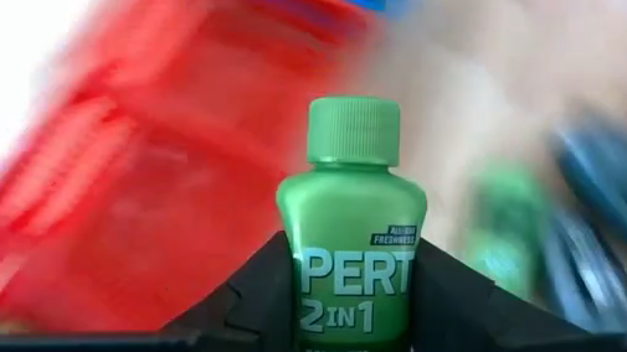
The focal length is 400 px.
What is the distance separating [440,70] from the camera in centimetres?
29.6

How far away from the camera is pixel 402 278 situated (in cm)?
8.6

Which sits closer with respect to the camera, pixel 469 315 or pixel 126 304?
pixel 469 315

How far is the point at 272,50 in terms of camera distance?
0.304 meters

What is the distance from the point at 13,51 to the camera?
31.6 centimetres

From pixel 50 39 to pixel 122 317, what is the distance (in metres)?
0.229

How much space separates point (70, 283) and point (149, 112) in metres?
0.127

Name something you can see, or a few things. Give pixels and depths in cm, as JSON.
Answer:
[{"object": "green bottle", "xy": [351, 262], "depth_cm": 8.4}]

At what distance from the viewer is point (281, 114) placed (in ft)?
0.946

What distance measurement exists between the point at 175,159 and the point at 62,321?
0.126 meters

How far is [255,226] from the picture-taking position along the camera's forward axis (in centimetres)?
26.6

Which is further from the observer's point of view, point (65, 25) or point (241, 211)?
point (65, 25)

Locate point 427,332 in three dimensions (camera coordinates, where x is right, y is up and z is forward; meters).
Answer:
(0.023, -0.032, 0.081)

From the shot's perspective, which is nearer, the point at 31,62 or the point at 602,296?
the point at 602,296

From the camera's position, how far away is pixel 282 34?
1.007 ft

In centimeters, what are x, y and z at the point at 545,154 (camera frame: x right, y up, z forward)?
(15.9, 1.5, 27.5)

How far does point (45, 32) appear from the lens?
32.0 cm

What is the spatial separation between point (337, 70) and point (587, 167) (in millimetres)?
174
